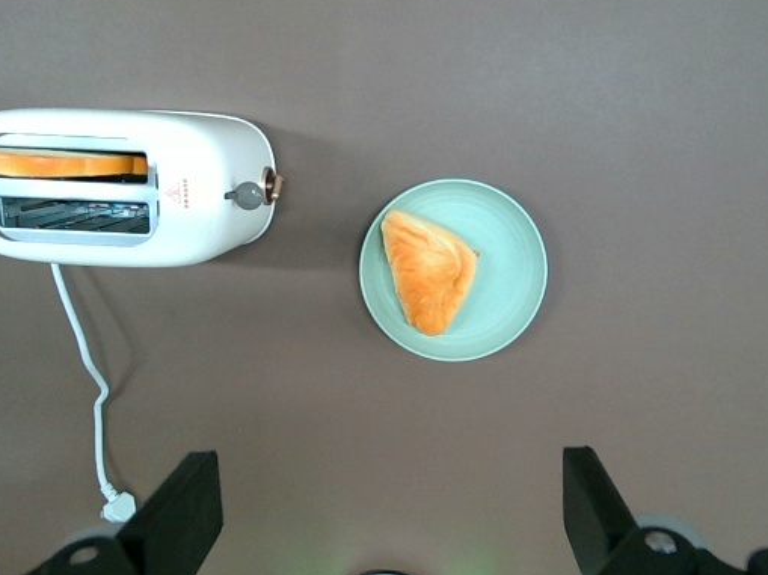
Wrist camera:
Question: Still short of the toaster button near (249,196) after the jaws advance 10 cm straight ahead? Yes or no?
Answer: Yes

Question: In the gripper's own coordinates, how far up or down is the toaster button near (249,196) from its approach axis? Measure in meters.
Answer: Up 0.050 m

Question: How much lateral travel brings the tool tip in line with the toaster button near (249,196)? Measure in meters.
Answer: Left 0.148 m

